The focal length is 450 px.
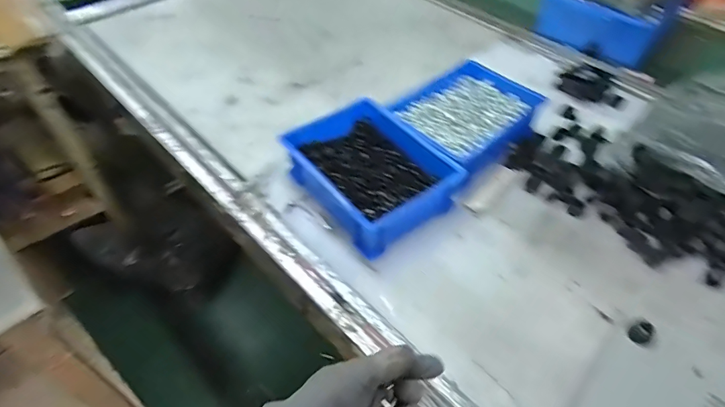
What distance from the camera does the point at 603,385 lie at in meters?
0.401

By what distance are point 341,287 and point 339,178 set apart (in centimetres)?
14.6

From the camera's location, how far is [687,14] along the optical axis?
893mm

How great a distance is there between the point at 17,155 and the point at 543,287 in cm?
115.7

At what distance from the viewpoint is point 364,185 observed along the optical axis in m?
0.563

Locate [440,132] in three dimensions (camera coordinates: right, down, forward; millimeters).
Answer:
(107, -98, 612)

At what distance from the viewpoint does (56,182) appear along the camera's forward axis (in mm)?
1117

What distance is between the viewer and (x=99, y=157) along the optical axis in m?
1.470

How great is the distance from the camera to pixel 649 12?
28.79 inches

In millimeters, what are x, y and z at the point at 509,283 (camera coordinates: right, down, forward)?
(163, 90, 489)

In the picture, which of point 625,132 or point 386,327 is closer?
point 386,327

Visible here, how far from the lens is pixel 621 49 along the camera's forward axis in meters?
0.760

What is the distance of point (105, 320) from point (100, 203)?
386 mm

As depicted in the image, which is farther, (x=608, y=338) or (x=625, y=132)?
(x=625, y=132)

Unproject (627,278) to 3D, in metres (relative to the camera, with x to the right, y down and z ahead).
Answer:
(0.295, 0.084, 0.483)

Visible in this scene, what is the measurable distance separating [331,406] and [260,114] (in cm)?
51.5

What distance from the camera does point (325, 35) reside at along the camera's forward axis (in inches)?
34.63

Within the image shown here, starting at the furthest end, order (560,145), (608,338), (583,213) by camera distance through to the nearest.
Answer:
(560,145)
(583,213)
(608,338)

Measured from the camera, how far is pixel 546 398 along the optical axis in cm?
40.2

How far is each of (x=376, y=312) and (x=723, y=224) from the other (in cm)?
41.1

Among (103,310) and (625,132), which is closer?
(625,132)

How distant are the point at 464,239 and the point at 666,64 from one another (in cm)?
75.4

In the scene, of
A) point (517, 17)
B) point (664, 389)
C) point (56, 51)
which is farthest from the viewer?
point (517, 17)
